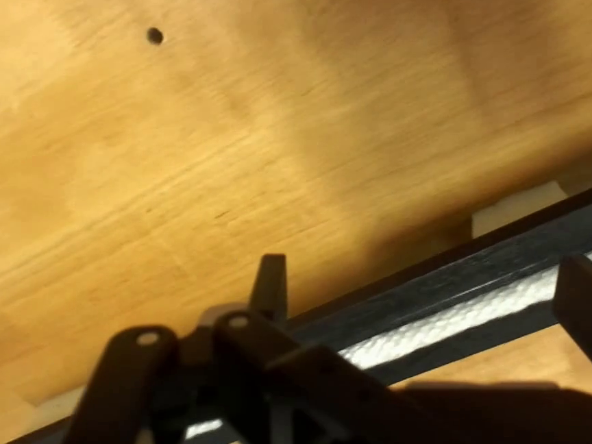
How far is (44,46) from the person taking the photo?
28.5 cm

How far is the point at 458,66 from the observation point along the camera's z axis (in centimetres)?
26.5

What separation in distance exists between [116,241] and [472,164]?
0.775ft

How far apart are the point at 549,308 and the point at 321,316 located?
12.8 cm

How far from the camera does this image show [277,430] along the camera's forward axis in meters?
0.10

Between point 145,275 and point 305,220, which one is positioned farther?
point 145,275

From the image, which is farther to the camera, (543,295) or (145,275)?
(145,275)

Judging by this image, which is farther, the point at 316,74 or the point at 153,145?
the point at 153,145

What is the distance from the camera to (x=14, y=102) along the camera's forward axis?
11.96 inches

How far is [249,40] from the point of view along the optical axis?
0.887ft

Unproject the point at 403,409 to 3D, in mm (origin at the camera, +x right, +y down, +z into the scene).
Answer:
(17, 29, 78)

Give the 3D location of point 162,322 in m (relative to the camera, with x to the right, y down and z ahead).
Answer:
(-0.099, 0.075, 0.382)

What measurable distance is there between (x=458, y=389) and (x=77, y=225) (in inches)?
12.04

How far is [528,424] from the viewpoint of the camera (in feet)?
0.28

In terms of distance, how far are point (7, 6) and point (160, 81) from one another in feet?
0.28

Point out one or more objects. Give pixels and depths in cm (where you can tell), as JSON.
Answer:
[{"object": "black bar", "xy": [410, 301], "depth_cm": 27.8}, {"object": "string", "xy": [458, 319]}]

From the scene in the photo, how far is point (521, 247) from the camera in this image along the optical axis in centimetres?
25.4

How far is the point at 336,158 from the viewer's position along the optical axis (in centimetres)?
30.0
